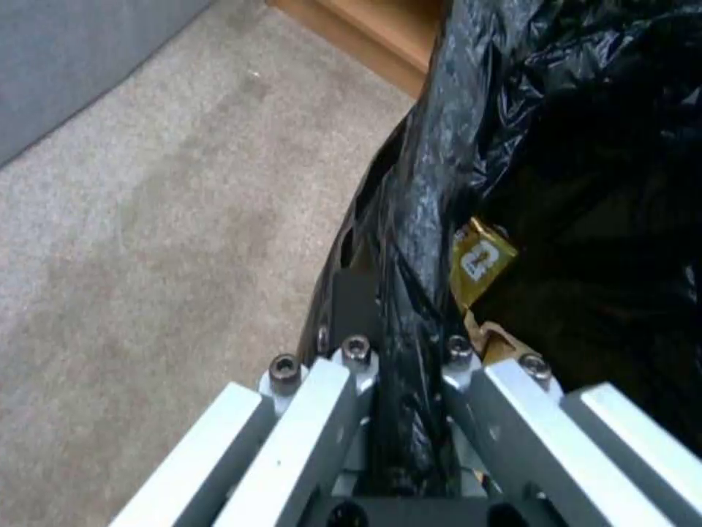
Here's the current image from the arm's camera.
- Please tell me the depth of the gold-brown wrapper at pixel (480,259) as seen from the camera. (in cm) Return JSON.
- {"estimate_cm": 25.6}
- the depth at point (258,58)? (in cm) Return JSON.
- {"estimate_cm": 69.2}
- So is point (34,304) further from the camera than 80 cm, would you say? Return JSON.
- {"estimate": false}
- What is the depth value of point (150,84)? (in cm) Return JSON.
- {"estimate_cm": 57.6}
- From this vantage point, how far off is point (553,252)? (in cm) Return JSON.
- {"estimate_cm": 24.0}
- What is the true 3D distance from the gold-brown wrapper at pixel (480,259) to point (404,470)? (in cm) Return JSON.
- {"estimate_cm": 18.8}
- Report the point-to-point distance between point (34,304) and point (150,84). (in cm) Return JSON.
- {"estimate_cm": 31.6}
